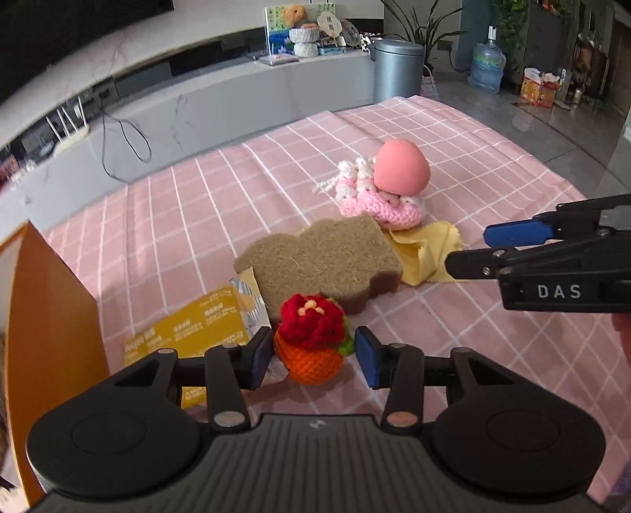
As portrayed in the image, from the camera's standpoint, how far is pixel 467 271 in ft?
0.538

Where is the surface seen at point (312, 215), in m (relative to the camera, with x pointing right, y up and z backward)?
(-0.004, 0.048, -0.294)

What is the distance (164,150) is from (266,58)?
663 mm

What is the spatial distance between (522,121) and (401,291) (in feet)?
6.799

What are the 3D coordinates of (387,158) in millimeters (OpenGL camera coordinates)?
(61, 89, -236)

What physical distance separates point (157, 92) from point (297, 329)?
1.440 m

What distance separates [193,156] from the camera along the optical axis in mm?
1203

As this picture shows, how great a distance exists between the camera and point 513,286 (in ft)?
0.363

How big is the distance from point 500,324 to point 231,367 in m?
0.216

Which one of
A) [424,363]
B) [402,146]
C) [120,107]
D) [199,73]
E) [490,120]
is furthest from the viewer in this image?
[490,120]

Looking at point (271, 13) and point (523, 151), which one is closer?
point (523, 151)

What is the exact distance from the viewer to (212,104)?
107.5 cm

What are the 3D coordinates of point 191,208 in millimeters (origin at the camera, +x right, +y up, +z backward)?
(-145, 64, -316)

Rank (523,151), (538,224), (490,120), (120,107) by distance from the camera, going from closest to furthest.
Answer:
1. (538,224)
2. (523,151)
3. (120,107)
4. (490,120)

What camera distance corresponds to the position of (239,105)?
1136 mm

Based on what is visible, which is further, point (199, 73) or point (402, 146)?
point (199, 73)

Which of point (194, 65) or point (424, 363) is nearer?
point (424, 363)

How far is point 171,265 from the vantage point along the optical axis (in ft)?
0.862

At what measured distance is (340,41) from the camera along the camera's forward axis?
120.0 centimetres

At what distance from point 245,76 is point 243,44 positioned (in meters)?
0.309

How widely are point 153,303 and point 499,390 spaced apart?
26.1cm

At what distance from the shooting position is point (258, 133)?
1.283 metres

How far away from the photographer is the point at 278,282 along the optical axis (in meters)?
0.205
